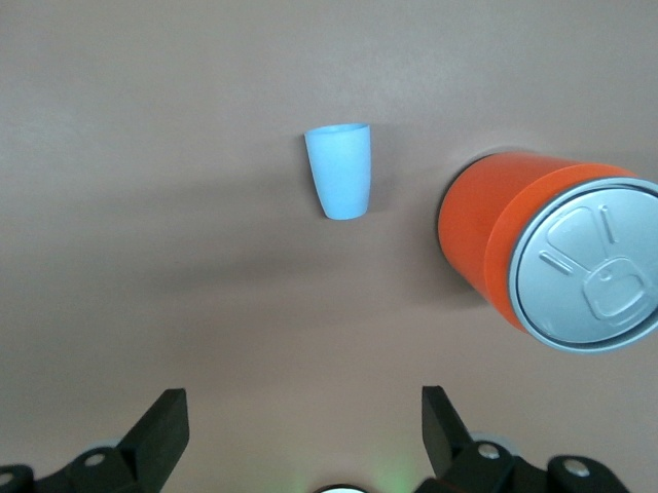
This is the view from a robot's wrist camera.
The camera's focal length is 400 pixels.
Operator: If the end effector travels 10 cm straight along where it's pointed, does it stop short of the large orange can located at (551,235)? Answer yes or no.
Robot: yes
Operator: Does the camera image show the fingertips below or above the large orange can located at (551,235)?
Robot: below
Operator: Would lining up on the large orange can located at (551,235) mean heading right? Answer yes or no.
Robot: yes
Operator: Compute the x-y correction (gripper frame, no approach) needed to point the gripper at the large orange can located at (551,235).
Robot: right 20.0 cm, up 5.0 cm
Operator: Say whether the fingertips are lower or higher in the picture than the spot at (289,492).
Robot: higher
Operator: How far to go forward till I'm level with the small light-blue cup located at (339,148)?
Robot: 29.8 cm
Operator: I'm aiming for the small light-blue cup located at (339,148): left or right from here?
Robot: right
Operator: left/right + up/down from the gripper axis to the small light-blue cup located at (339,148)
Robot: right 2.3 cm, up 13.8 cm
